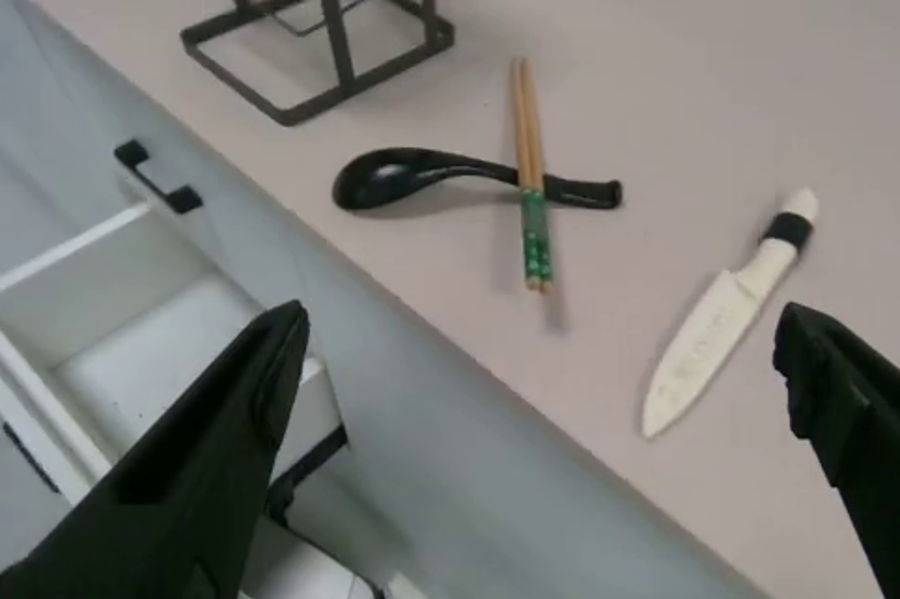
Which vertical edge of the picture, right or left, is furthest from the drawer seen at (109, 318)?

right

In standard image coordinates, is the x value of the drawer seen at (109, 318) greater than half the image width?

no

